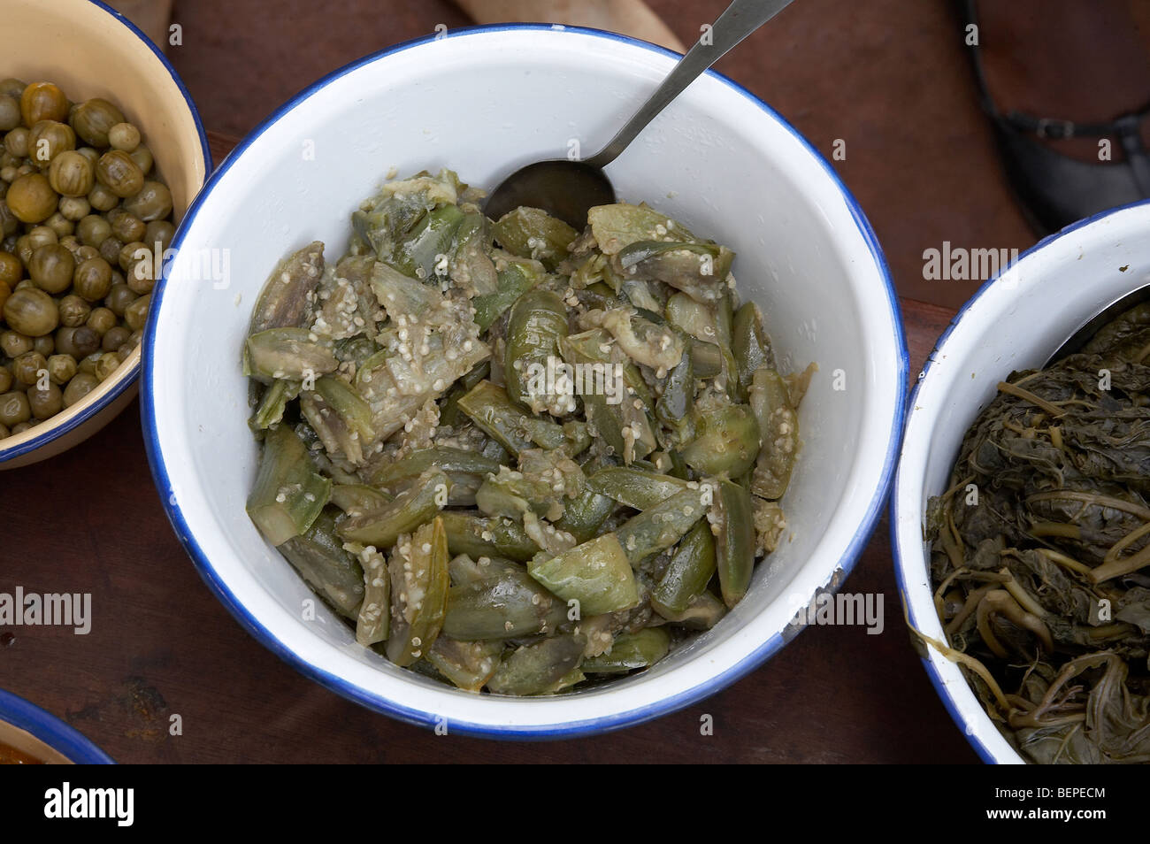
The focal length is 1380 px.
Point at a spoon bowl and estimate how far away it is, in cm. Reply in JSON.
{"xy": [553, 191], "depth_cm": 49.9}
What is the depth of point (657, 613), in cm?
45.9
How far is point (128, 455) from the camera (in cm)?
52.6
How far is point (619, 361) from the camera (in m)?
0.461
